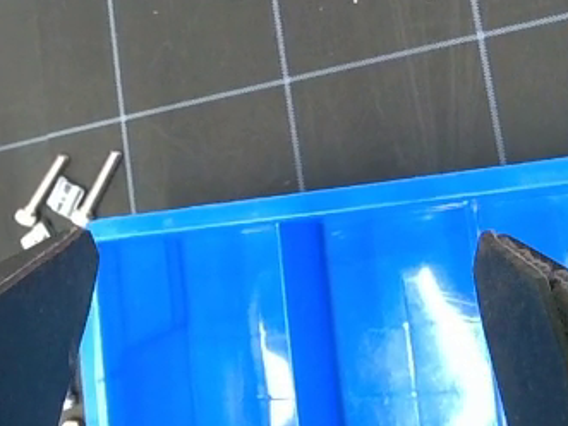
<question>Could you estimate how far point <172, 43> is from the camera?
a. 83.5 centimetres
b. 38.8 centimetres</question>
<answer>b</answer>
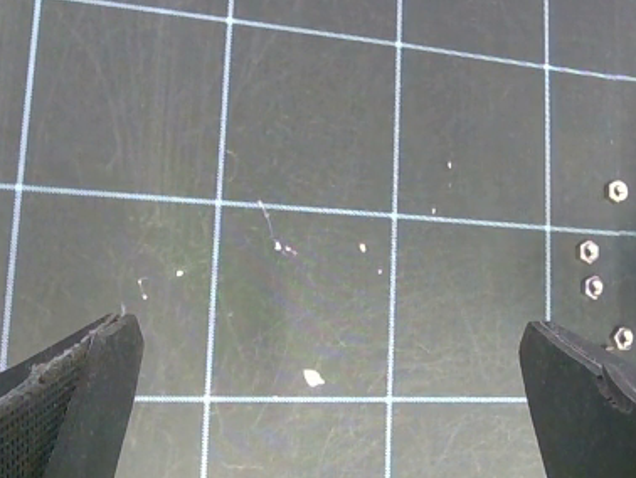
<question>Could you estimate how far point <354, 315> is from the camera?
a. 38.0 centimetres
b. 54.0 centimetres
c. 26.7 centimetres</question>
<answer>a</answer>
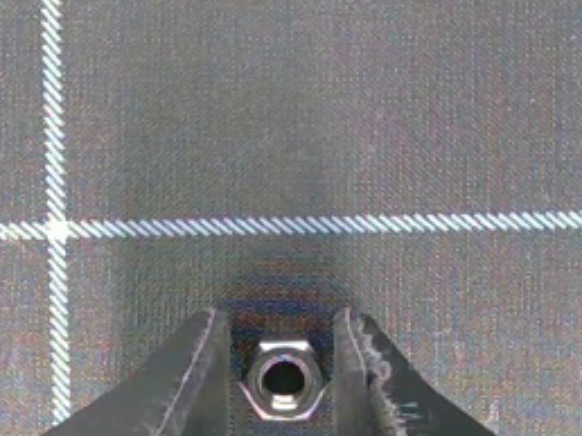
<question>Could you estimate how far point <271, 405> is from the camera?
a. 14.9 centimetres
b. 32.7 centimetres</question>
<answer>a</answer>
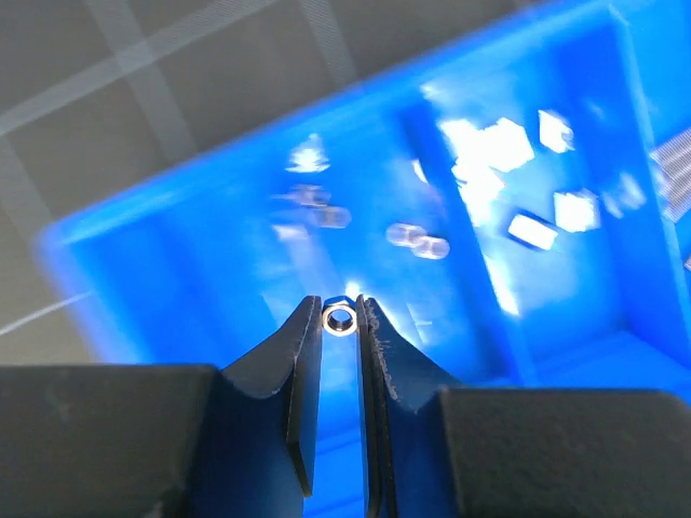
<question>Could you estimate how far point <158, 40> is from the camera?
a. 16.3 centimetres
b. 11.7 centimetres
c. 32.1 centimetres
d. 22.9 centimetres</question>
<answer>d</answer>
